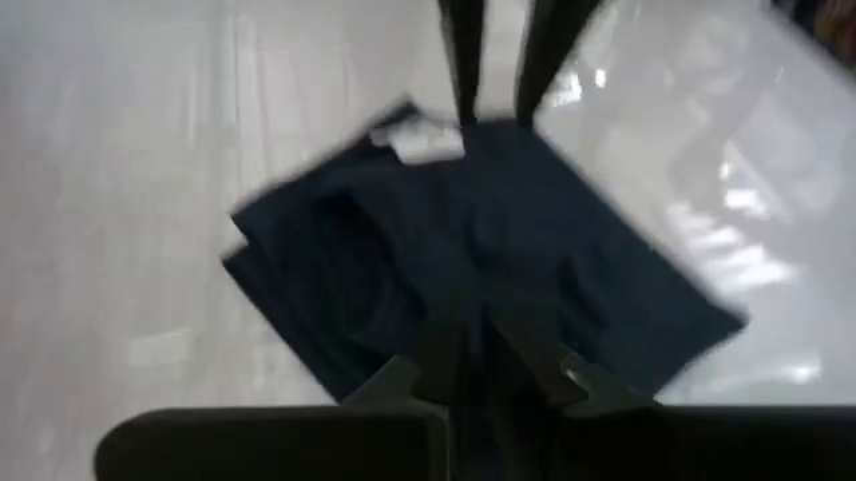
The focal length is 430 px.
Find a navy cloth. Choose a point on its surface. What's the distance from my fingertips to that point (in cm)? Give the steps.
Where the fingertips would meet: pixel (471, 320), depth ≈ 11.0 cm
Navy cloth: pixel (542, 247), depth ≈ 23.6 cm
Ahead = object depth − fingertip depth = 23.6 − 11.0 = 12.6 cm
Right of the fingertips ≈ 5.0 cm
Down from the fingertips ≈ -1.8 cm
Straight-line distance = √(ahead² + right² + down²) = √(12.6² + 5.0² + (-1.8)²) = 13.7 cm
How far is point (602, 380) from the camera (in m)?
0.065
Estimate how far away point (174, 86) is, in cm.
28.1
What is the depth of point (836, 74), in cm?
39.7
